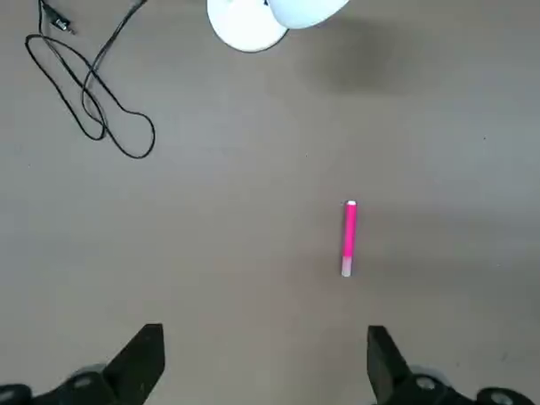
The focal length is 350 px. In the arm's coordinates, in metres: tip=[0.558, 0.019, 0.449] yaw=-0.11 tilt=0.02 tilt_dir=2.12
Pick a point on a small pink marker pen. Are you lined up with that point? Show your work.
Small pink marker pen: pixel (350, 205)
Going straight down, the gripper lands at: (289, 219)
Error right in the picture ≈ 0.105 m
Error up in the picture ≈ 0.026 m
Picture right, in the arm's axes = (cos(yaw), sin(yaw)) = (cos(-0.11), sin(-0.11)) = (0.994, -0.110)
Picture up, in the arm's axes = (-sin(yaw), cos(yaw)) = (0.110, 0.994)
Move = error right * picture right + error up * picture up = 0.105 * (0.994, -0.110) + 0.026 * (0.110, 0.994) = (0.107, 0.014) m
Goal = tip + move = (0.558, 0.019) + (0.107, 0.014) = (0.665, 0.033) m
Distance to move = sqrt(0.107^2 + 0.014^2) = 0.108 m
Lined up (within 0.02 m)? 0.108 >= 0.02, so no
